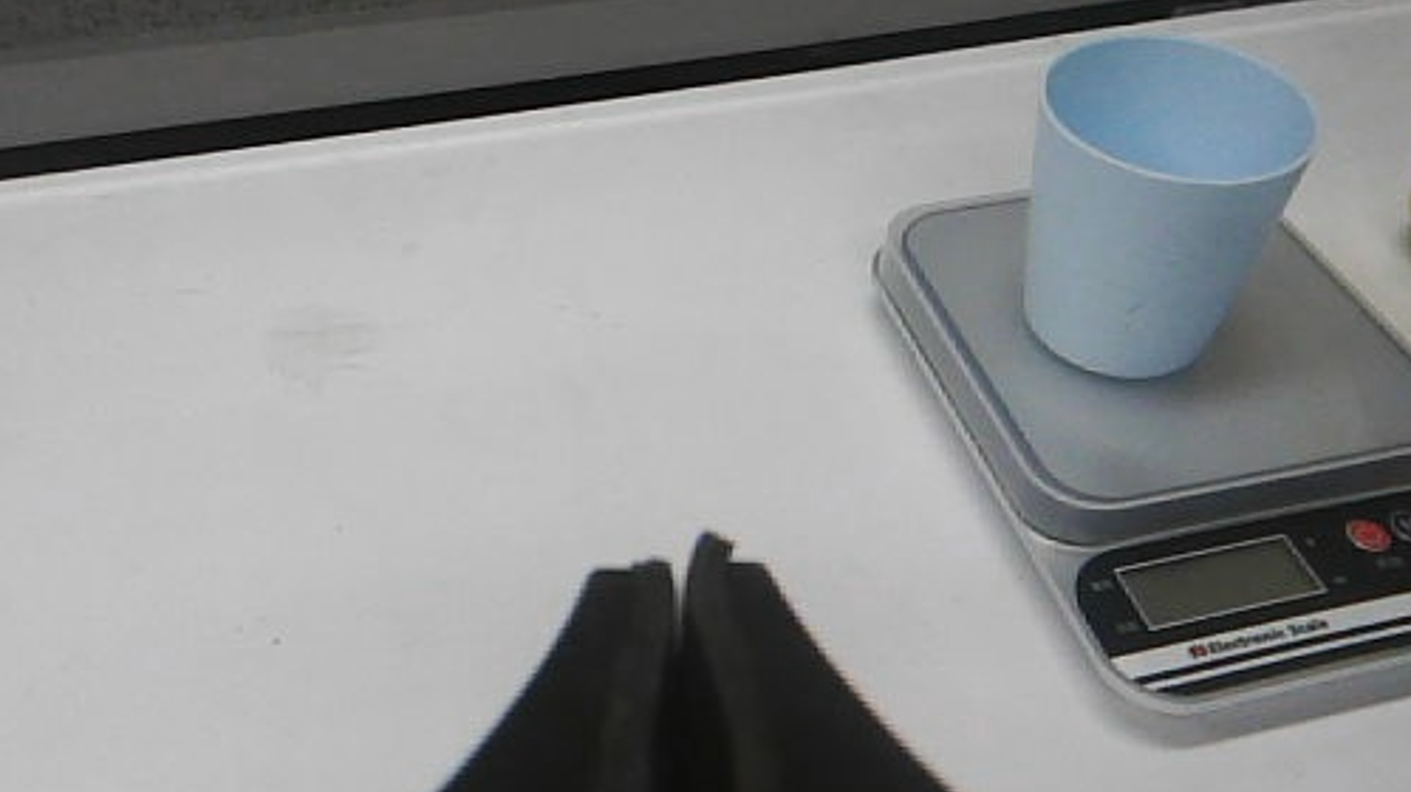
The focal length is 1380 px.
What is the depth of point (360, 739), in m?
0.370
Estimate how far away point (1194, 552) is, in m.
0.398
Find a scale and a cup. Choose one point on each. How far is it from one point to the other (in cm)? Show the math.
Scale: at (1268, 524), depth ~ 40.6 cm
Cup: at (1172, 151), depth ~ 42.7 cm
Offset in the image plane ~ 11.3 cm
Depth offset = 42.7 - 40.6 = 2.1 cm
Distance = sqrt(offset in the image plane**2 + depth offset**2) = sqrt(11.3**2 + 2.1**2) = 11.5 cm
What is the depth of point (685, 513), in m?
0.432
